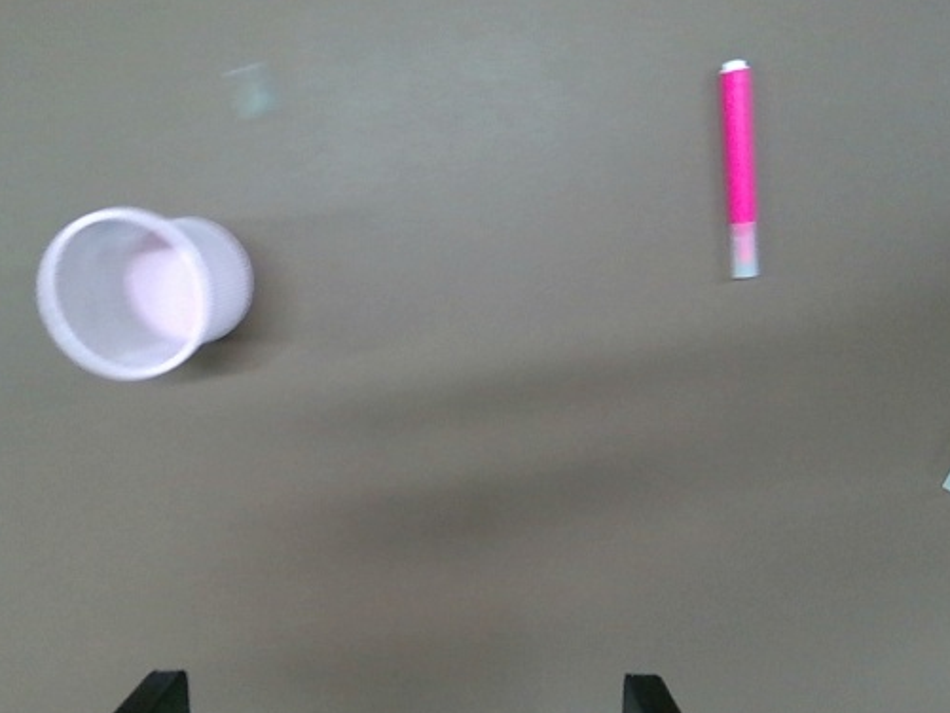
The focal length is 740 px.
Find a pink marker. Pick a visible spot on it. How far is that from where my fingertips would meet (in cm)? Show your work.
Where the fingertips would meet: pixel (409, 689), depth ≈ 16.4 cm
Pink marker: pixel (734, 76), depth ≈ 43.3 cm
Ahead = object depth - fingertip depth = 43.3 - 16.4 = 26.9 cm
Right of the fingertips ≈ 17.6 cm
Down from the fingertips ≈ -26.1 cm
Straight-line distance = √(ahead² + right² + down²) = √(26.9² + 17.6² + (-26.1)²) = 41.4 cm
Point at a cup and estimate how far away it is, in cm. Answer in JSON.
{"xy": [139, 285], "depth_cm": 45.7}
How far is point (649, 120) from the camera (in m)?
0.445
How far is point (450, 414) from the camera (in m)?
0.496
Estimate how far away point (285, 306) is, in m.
0.476
